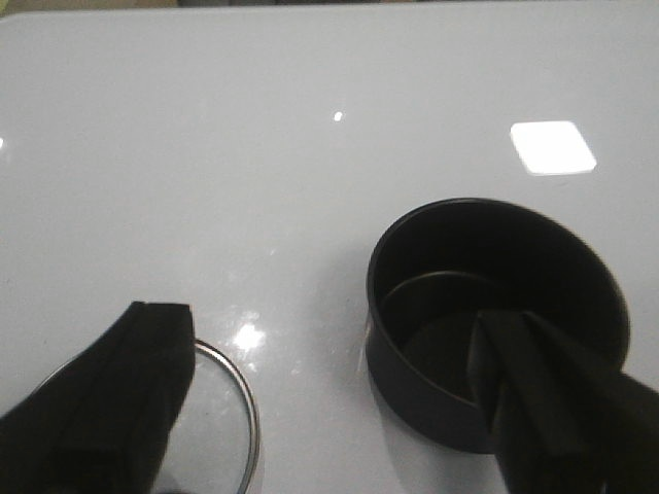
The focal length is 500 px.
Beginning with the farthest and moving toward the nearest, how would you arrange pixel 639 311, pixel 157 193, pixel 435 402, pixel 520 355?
pixel 157 193 → pixel 639 311 → pixel 435 402 → pixel 520 355

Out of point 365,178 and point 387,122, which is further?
point 387,122

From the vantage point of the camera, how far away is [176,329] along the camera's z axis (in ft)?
0.307

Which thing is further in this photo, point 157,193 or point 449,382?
point 157,193

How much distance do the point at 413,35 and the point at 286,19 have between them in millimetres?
183

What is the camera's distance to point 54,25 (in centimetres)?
69.3

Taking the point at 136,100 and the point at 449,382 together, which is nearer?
the point at 449,382

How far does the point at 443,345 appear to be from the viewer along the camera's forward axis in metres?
0.398

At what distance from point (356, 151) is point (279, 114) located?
0.107 m

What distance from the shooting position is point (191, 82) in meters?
0.623

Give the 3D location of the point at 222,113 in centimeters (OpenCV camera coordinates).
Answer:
(-12.5, -12.8, 58.7)

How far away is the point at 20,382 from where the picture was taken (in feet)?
1.221

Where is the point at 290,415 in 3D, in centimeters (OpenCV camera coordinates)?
(-2.8, 13.6, 36.2)

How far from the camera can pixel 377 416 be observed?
0.363 m

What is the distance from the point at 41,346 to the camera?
0.391m

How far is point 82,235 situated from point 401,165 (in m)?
0.319

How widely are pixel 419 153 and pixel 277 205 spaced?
17.1 cm

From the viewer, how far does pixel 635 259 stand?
46.5 centimetres

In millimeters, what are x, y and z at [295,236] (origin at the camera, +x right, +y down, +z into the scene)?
(-33, 11, 469)

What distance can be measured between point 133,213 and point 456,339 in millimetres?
315

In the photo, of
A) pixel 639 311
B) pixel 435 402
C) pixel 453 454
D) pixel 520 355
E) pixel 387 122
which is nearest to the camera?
pixel 520 355

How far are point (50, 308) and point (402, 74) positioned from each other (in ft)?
1.566

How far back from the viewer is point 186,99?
1.974 feet
